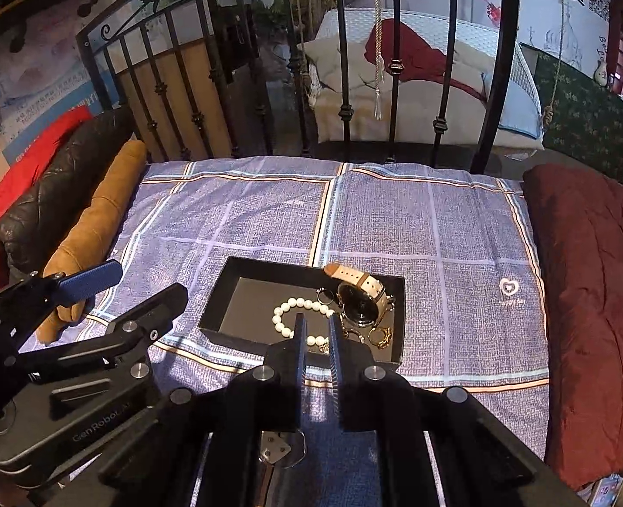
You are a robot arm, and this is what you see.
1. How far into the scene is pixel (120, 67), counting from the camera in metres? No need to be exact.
0.57m.
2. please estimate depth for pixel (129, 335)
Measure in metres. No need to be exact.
0.09m.
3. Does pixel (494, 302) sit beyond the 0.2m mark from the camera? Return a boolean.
True
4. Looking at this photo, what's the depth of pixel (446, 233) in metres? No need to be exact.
0.34m.
